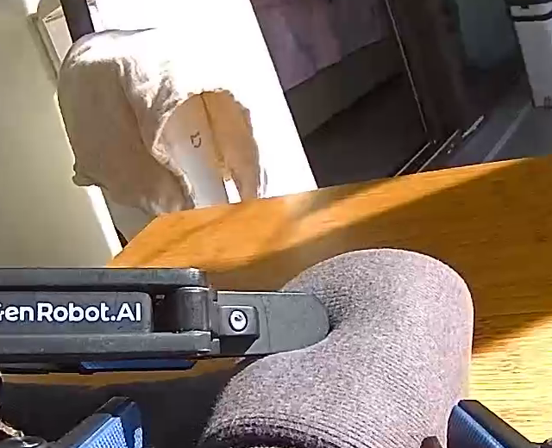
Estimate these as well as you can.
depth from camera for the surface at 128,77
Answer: 56.1 centimetres
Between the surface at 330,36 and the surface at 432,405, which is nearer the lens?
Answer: The surface at 432,405
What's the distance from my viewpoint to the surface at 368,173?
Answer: 182.5 centimetres
